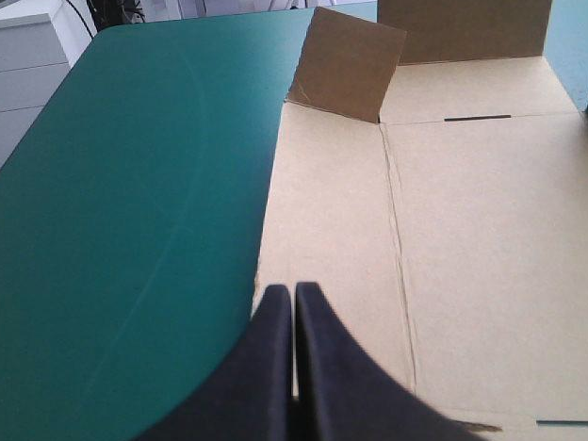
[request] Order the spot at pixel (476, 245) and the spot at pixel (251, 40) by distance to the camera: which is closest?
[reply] spot at pixel (476, 245)
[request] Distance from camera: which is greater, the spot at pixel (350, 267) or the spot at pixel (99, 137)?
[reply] spot at pixel (99, 137)
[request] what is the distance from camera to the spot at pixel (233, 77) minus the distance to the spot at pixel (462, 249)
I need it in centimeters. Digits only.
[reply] 24.6
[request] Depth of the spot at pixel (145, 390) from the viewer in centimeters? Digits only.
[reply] 28.6
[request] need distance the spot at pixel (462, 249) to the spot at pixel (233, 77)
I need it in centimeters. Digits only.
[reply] 36.1
